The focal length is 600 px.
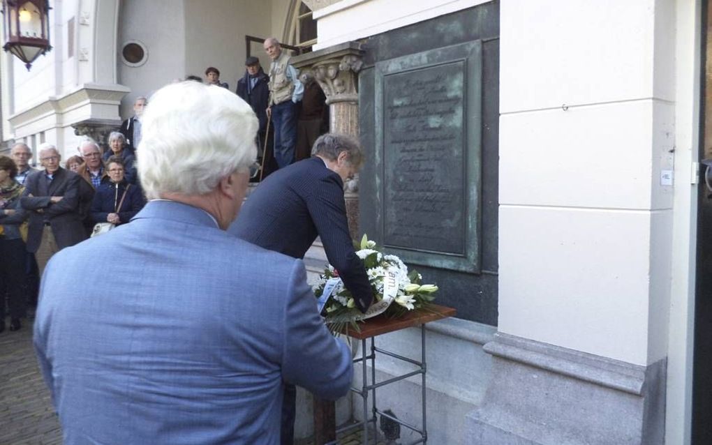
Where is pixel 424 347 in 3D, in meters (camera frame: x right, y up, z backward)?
(0.41, -0.74, -3.57)

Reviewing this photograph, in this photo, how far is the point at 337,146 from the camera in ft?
10.2

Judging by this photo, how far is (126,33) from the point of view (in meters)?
9.59

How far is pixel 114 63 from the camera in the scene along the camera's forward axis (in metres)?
9.46

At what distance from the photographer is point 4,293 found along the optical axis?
671cm

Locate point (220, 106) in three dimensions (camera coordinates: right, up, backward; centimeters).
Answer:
(-29, 25, -130)

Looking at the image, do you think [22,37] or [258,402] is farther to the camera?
[22,37]

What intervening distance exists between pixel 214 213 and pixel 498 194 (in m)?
2.43

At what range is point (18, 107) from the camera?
506 inches

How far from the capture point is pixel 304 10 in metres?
9.53

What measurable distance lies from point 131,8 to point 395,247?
24.6 ft

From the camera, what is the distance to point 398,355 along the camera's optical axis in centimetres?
399

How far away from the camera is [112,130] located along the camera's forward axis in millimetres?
9484

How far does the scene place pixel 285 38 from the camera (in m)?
9.82

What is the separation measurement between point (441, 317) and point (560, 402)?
2.49ft

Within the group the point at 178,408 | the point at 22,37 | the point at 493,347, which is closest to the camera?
the point at 178,408

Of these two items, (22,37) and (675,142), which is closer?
(675,142)

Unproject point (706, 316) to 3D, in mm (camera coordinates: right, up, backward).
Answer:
(1651, -442, -2818)

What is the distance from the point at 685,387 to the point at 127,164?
599 cm

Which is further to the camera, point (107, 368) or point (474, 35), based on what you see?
point (474, 35)

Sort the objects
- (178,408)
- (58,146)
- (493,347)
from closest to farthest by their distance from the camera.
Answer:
1. (178,408)
2. (493,347)
3. (58,146)

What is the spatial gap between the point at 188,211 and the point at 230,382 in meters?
0.37

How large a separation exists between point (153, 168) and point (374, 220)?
10.5ft
